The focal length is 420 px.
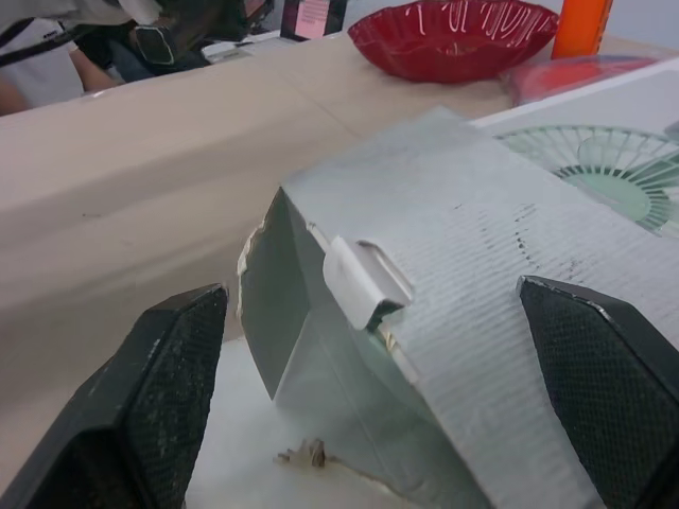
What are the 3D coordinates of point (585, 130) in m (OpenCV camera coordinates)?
(0.098, -0.050, 0.165)

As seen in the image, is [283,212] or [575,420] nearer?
[575,420]

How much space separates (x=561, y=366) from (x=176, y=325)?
0.072m

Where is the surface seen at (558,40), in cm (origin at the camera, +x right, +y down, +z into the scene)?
(24.7, -24.4, 46.6)

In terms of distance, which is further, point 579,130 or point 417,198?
point 579,130

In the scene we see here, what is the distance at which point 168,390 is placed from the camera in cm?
6.7

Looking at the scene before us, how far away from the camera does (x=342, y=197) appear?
0.439 feet

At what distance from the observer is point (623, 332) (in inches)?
2.60

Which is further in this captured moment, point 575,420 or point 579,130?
point 579,130

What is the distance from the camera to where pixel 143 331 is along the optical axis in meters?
0.071

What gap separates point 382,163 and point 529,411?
0.091m

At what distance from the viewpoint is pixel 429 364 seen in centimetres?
9.2

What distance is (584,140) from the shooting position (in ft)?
0.528

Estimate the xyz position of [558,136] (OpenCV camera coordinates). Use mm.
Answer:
(87, -48, 164)

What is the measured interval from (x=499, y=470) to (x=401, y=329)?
0.034 meters

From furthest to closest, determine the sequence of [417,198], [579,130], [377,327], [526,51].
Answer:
[526,51], [579,130], [417,198], [377,327]

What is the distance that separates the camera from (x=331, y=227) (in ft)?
0.404

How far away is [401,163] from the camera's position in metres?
0.144

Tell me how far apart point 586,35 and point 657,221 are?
42.4 cm

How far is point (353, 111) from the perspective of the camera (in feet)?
1.506

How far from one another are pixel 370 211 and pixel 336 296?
0.032 m

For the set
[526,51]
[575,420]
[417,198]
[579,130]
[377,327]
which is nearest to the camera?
[575,420]

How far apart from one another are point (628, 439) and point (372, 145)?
4.64 inches
